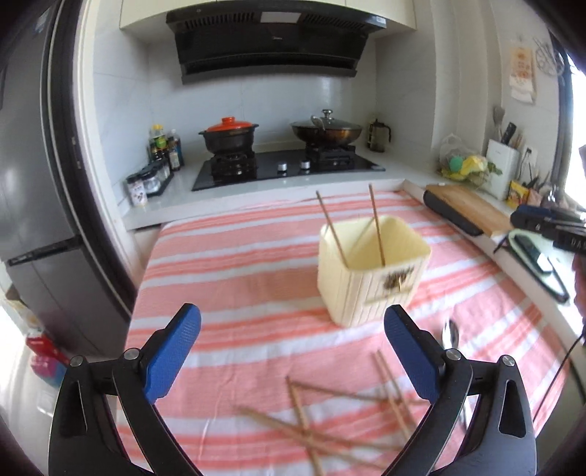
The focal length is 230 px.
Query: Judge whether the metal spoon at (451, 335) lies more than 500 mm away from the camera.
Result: No
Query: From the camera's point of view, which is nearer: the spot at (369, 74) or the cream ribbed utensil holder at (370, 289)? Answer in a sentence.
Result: It's the cream ribbed utensil holder at (370, 289).
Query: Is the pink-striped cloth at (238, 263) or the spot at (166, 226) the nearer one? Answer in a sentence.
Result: The pink-striped cloth at (238, 263) is closest.
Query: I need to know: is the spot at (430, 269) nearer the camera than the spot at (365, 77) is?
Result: Yes
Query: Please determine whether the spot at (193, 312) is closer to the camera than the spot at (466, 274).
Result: Yes
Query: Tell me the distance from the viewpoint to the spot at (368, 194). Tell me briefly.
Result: 770 mm.
